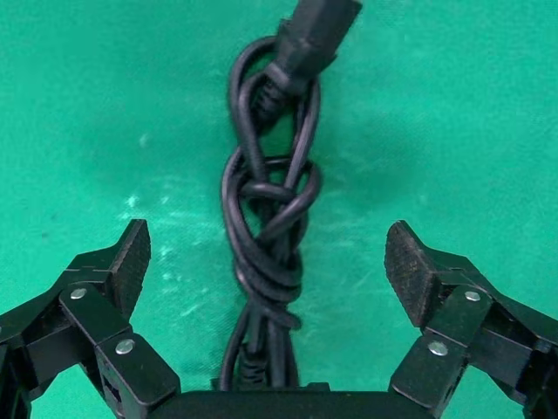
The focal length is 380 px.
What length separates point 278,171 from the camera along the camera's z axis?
0.592 ft

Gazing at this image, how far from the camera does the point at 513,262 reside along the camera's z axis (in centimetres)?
21.4

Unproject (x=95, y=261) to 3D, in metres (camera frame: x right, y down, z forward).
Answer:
(-0.062, 0.018, 0.123)

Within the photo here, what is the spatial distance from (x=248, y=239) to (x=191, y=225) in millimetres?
38

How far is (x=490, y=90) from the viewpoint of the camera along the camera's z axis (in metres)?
0.188

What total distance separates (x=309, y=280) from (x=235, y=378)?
2.59 inches

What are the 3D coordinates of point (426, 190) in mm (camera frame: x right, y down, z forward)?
(74, -9, 199)

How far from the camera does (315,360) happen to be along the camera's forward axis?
0.720 ft

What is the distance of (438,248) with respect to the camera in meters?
0.207

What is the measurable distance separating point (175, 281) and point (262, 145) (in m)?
0.086

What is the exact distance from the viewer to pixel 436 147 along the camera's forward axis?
7.60 inches

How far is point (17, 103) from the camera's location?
16.8 cm

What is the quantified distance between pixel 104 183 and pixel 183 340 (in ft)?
0.318

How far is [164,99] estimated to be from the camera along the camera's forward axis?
6.83 inches

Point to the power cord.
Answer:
[270,236]
